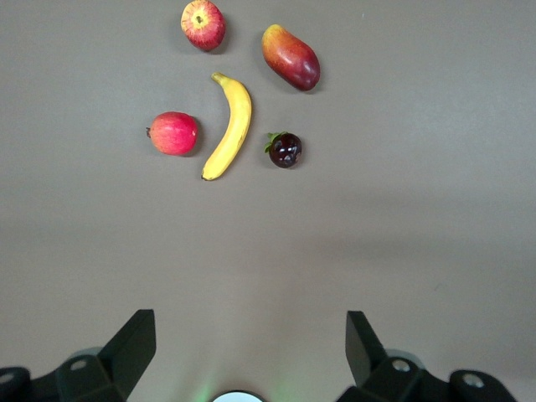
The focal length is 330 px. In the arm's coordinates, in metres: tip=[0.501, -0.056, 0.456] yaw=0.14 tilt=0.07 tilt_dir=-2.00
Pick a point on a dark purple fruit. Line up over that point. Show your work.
Dark purple fruit: at (283, 148)
Spot straight below the gripper: (273, 202)
Gap right in the image ≈ 0.019 m
Gap up in the image ≈ 0.100 m
Image right, in the arm's axes = (cos(yaw), sin(yaw)) = (cos(0.14), sin(0.14)) = (0.990, 0.140)
Image up, in the arm's axes = (-sin(yaw), cos(yaw)) = (-0.140, 0.990)
Move = gap right × image right + gap up × image up = 0.019 × (0.990, 0.140) + 0.100 × (-0.140, 0.990) = (0.005, 0.102) m
New position = tip + move = (0.501, -0.056) + (0.005, 0.102) = (0.506, 0.046) m
Length of the move = √(0.005² + 0.102²) = 0.102 m
Lined up to begin with (within 0.02 m)? 0.102 ≥ 0.02, so no
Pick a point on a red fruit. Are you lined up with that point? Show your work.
Red fruit: at (172, 131)
Spot straight below the gripper: (273, 202)
Gap right in the image ≈ -0.166 m
Gap up in the image ≈ 0.131 m
Image right, in the arm's axes = (cos(yaw), sin(yaw)) = (cos(0.14), sin(0.14)) = (0.990, 0.140)
Image up, in the arm's axes = (-sin(yaw), cos(yaw)) = (-0.140, 0.990)
Move = gap right × image right + gap up × image up = -0.166 × (0.990, 0.140) + 0.131 × (-0.140, 0.990) = (-0.183, 0.106) m
New position = tip + move = (0.501, -0.056) + (-0.183, 0.106) = (0.318, 0.050) m
Length of the move = √((-0.183)² + 0.106²) = 0.211 m
Lined up (within 0.02 m)? 0.211 ≥ 0.02, so no
